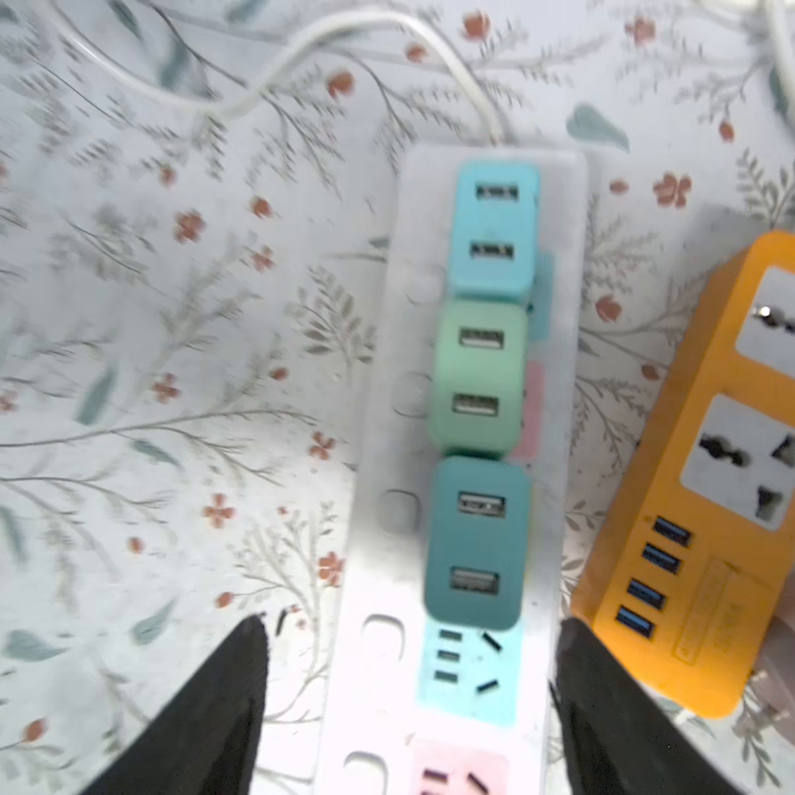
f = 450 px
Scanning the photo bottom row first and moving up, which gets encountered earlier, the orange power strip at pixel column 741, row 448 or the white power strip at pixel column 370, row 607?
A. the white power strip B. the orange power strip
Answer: A
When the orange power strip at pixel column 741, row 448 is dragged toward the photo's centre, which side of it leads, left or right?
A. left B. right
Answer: A
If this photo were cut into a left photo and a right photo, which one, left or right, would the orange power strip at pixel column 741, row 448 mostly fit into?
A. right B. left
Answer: A
